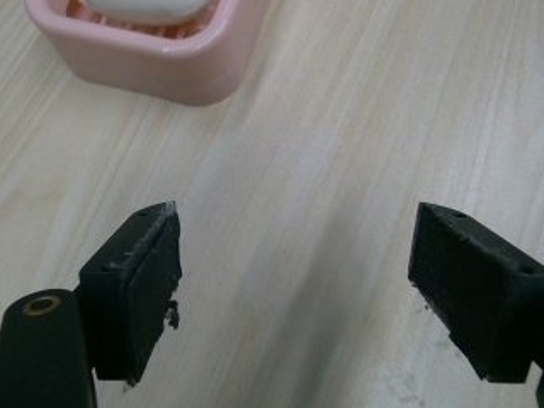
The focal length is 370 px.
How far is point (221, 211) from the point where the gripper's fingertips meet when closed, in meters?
0.045

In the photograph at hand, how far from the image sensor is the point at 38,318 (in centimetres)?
6.1

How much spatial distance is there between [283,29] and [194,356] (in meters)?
0.145

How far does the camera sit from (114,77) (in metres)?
0.155

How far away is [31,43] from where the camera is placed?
0.172m

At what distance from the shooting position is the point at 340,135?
6.12 inches

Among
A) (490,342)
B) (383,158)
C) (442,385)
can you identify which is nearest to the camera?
(490,342)

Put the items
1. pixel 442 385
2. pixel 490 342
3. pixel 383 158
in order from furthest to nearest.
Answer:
pixel 383 158, pixel 442 385, pixel 490 342

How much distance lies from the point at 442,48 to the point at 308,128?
2.83 inches

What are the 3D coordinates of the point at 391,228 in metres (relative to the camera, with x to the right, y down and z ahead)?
(0.047, 0.010, 0.145)

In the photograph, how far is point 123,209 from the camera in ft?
0.489

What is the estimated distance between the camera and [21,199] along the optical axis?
0.151 metres

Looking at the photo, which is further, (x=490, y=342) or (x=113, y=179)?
(x=113, y=179)

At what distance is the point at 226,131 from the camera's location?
0.157 m

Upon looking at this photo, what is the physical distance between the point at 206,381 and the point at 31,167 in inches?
4.55

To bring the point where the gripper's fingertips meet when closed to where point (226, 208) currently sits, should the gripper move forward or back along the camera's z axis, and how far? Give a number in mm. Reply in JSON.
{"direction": "forward", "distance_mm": 36}

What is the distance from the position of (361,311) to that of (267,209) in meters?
0.052

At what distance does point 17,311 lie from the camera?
0.063 metres

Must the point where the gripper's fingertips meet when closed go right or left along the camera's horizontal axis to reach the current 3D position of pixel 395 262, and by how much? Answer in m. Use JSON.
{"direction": "right", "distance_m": 0.039}

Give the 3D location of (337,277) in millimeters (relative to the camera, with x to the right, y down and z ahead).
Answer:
(25, 28, 140)

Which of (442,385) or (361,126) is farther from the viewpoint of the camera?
(361,126)

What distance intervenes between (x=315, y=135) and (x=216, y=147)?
0.137 feet

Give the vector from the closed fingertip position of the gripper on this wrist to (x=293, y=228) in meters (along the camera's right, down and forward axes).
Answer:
(0.001, 0.003, 0.033)

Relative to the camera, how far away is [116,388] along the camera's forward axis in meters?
0.127

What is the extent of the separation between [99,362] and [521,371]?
0.267 feet

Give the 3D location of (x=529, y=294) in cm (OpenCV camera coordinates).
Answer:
(4.7, 1.7, 6.8)

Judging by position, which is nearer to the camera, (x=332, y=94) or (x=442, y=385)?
(x=442, y=385)
